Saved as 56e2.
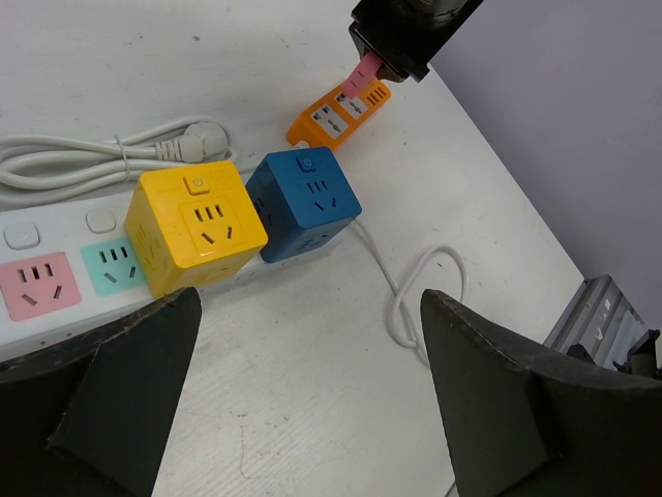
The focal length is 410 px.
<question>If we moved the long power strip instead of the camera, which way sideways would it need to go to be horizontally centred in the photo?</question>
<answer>right</answer>
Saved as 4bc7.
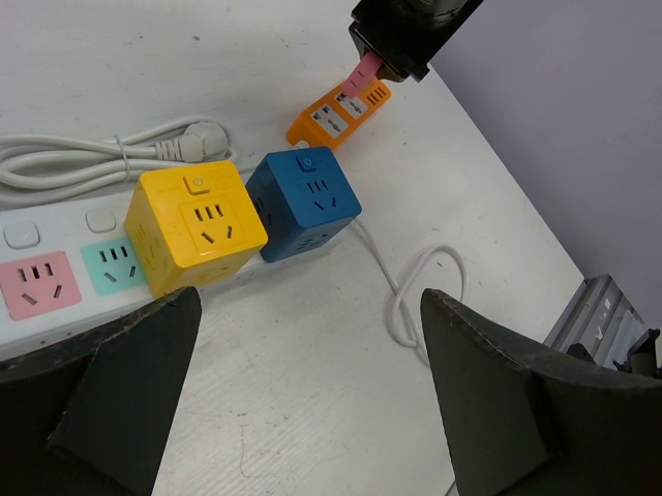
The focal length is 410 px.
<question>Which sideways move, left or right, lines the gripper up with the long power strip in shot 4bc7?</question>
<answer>left</answer>
